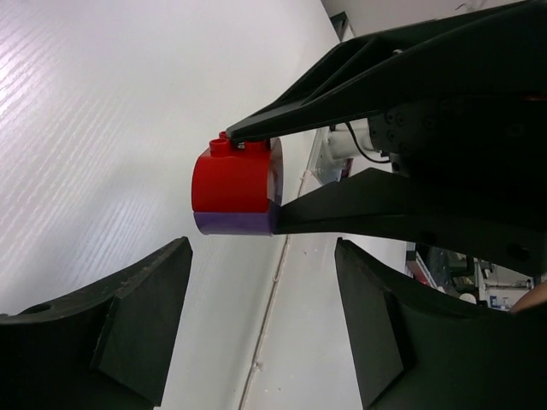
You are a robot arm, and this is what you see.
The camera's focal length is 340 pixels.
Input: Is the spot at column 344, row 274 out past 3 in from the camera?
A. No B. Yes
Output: B
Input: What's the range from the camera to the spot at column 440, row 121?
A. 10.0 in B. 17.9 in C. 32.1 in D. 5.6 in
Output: D
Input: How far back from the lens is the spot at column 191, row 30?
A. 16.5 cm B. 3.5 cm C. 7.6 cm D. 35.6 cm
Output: D
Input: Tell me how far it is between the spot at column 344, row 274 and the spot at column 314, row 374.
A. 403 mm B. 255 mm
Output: A
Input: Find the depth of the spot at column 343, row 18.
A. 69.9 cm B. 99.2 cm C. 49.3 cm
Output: A
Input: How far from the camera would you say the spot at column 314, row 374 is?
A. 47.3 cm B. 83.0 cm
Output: A
